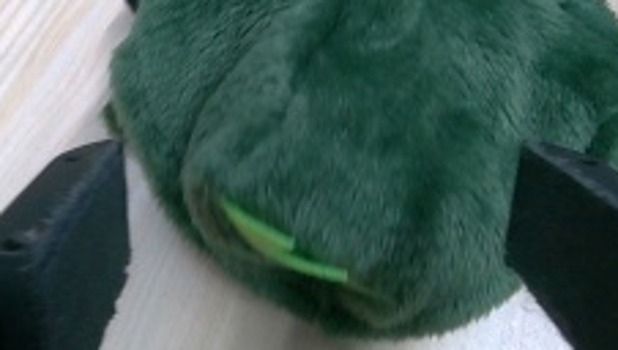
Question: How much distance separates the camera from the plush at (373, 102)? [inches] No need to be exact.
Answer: Its depth is about 5in.

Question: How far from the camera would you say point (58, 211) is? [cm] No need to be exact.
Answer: It's 7cm away.

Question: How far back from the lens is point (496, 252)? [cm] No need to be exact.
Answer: 14cm or so.

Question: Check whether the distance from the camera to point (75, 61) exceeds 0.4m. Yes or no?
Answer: No

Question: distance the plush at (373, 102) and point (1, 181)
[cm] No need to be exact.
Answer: approx 13cm

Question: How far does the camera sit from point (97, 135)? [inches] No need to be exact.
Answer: 8in, roughly.

